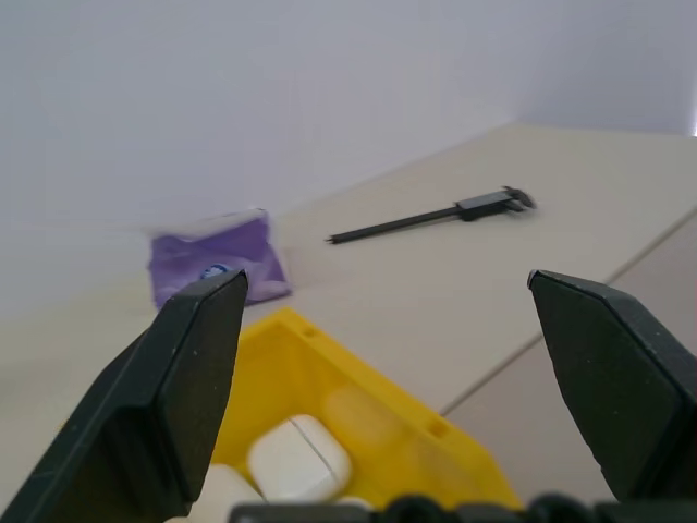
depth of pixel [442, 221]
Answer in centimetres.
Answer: 46.4 cm.
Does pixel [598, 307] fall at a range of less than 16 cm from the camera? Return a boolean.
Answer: True
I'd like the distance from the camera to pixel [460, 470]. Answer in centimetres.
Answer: 14.0 cm.
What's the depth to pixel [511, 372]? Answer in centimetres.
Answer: 25.8 cm.
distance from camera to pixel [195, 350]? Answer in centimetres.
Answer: 6.9 cm.
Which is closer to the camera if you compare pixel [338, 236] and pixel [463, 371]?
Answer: Pixel [463, 371].
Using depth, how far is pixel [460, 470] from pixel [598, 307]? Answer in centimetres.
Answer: 8.8 cm.
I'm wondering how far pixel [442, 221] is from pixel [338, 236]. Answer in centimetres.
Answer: 11.4 cm.
